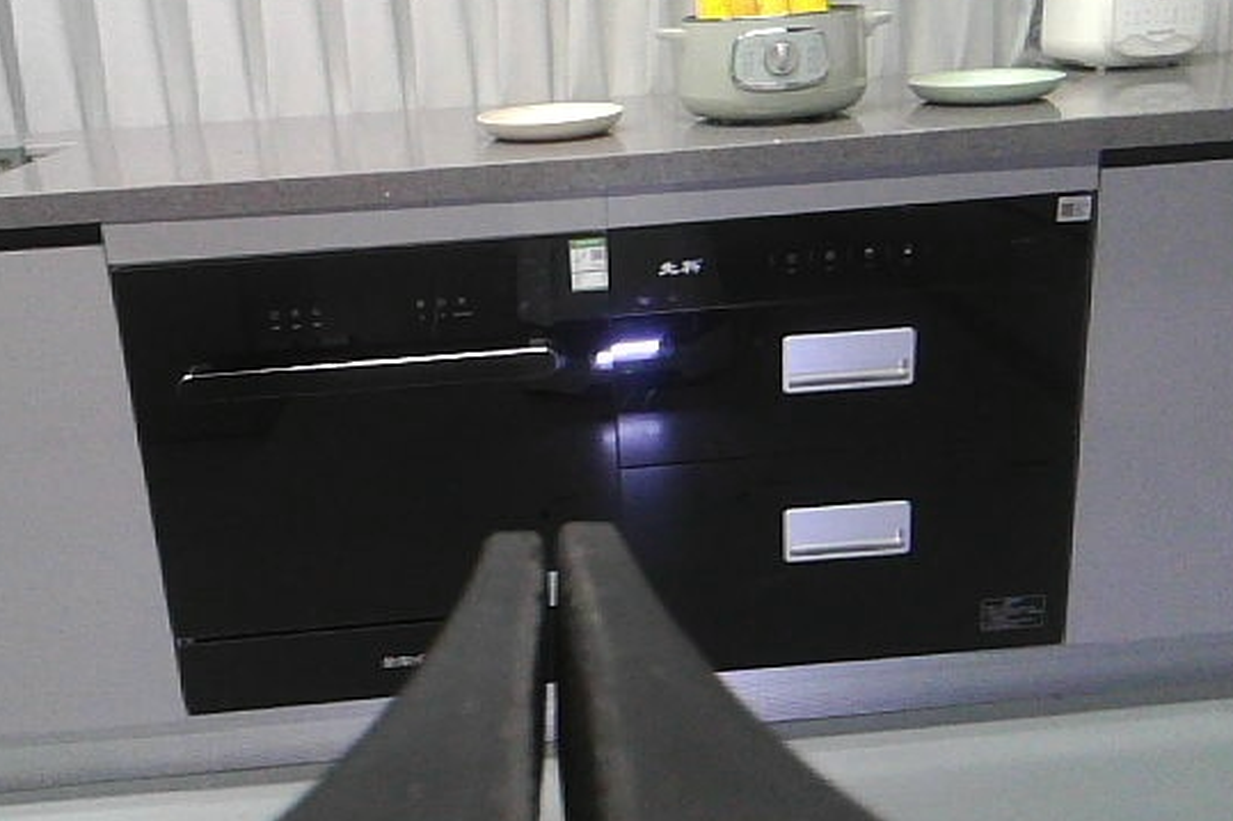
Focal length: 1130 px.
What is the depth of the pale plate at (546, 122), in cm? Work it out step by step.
True size ≈ 17.5 cm
Edge pixels: (479, 122), (614, 122)
Apparent size = 614 - 479 = 135 px
Distance = focal length × true size / apparent size = 1130 × 17.5 / 135 = 146.5 cm
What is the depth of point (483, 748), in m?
0.08
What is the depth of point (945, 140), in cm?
131.8
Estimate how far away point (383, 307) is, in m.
1.36
